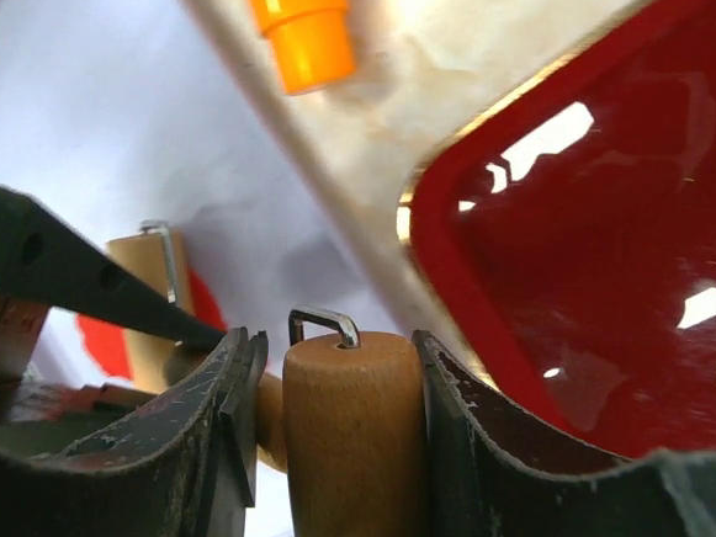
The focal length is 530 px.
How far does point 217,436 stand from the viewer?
92 millimetres

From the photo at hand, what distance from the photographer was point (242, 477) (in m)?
0.112

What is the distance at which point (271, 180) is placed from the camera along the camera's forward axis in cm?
21.3

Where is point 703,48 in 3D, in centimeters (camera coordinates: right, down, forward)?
(9.2, -5.9, 14.1)

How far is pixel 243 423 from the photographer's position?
10.9 centimetres

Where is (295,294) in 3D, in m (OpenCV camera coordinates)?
(-0.026, 0.011, 0.222)

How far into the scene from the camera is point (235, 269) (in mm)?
233

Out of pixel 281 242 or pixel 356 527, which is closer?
pixel 356 527

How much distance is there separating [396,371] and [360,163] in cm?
10.7

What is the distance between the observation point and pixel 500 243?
17.8 cm

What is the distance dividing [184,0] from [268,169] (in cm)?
7.4

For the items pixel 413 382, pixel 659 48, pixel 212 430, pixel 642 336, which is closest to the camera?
pixel 212 430

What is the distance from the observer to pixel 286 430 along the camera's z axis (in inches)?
4.43

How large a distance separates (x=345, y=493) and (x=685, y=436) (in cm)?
12.4

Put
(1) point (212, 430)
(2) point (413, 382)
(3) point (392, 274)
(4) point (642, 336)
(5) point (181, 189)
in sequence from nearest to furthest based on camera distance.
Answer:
1. (1) point (212, 430)
2. (2) point (413, 382)
3. (4) point (642, 336)
4. (3) point (392, 274)
5. (5) point (181, 189)

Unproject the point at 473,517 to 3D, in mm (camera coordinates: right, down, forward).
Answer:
(18, 39, 83)

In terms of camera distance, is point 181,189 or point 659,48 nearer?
point 659,48

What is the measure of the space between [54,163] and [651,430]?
0.289 m

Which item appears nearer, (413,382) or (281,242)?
(413,382)

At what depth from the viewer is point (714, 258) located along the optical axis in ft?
0.499

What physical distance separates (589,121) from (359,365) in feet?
0.350

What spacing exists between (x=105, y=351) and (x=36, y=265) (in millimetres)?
182

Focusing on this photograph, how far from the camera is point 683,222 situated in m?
0.153
